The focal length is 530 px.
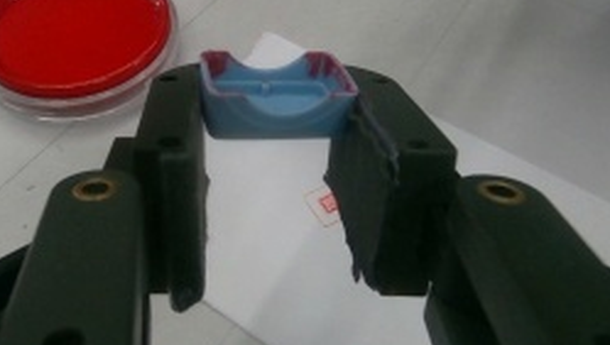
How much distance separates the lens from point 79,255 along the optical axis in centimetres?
5.9

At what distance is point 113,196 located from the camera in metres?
0.07

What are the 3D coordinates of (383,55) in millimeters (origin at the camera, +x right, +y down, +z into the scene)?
(31, -48, 223)

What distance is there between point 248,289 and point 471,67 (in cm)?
13.3

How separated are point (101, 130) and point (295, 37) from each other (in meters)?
0.09

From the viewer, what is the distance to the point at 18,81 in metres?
0.17

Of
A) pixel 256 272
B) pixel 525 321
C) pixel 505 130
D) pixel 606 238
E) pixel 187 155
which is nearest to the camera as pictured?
pixel 525 321

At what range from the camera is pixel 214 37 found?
0.713 feet

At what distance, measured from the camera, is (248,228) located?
0.17m

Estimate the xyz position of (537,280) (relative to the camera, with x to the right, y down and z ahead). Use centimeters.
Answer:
(2.4, 1.1, 5.9)

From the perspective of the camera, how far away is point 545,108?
21.7 cm

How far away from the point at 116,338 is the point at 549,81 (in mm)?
218

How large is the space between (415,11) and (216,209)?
0.13 meters

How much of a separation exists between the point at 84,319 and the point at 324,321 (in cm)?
11.5

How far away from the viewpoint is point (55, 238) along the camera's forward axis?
6.1cm

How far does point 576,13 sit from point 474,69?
0.07 metres

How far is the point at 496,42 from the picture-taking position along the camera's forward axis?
236mm

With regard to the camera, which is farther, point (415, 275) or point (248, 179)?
point (248, 179)

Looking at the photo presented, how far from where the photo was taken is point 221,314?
0.505 ft

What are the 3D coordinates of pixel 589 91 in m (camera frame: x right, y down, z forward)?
(0.111, -0.032, 0.226)

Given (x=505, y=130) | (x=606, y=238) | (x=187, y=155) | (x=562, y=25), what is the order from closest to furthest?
(x=187, y=155), (x=606, y=238), (x=505, y=130), (x=562, y=25)

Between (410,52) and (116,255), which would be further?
(410,52)

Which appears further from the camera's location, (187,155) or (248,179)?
(248,179)
